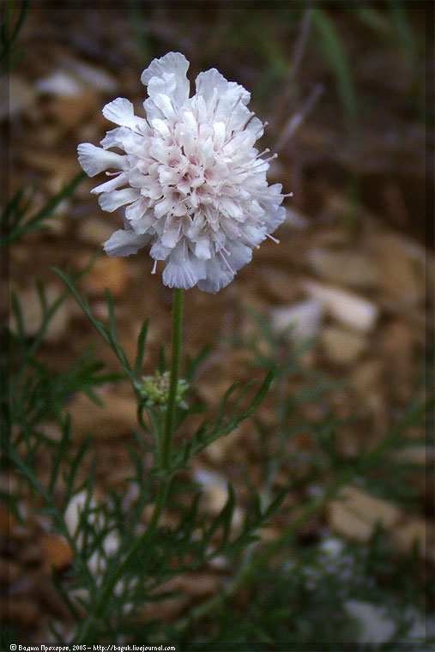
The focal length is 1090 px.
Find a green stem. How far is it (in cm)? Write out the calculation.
Position in the image: (162, 482)
Opposite edges: (82, 642), (180, 292)
Size in the image = sqrt((180 - 82)^2 + (642 - 292)^2) = 363 px
True size ≈ 6.6 cm
Depth = focal length * true size / size in the image = 1090 * 6.6 / 363 = 19.8 cm
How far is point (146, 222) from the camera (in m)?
0.174
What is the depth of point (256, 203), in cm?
17.8
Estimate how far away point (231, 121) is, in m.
0.178
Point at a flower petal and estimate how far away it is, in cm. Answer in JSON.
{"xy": [171, 69], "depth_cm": 18.0}
